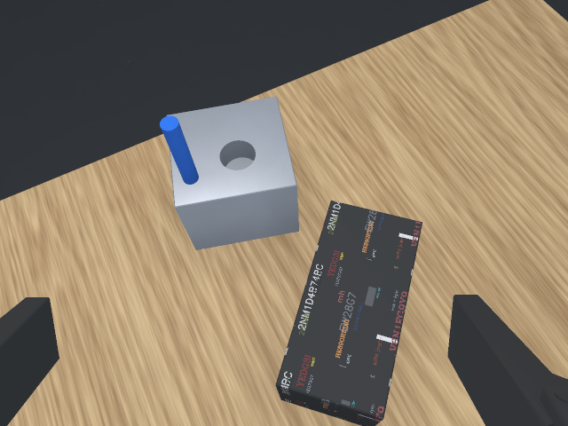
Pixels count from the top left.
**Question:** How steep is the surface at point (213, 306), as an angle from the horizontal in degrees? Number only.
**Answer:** 0

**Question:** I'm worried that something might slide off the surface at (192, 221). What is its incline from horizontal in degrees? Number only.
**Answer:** 90

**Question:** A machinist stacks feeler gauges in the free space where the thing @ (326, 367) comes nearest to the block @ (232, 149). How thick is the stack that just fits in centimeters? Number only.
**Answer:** 2.0

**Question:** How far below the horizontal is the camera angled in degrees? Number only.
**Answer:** 62

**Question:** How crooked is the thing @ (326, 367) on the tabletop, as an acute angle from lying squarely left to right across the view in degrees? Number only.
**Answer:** 73

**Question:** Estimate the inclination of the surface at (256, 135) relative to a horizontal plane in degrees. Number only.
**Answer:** 0

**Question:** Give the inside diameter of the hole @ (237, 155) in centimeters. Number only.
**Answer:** 2.1

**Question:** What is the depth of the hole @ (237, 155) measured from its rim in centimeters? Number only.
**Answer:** 1.8

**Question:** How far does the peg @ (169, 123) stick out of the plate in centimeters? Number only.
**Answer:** 4.9

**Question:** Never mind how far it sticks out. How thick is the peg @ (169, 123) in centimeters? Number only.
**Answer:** 0.9

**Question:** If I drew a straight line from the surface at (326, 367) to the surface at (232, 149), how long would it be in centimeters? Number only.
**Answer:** 13.8

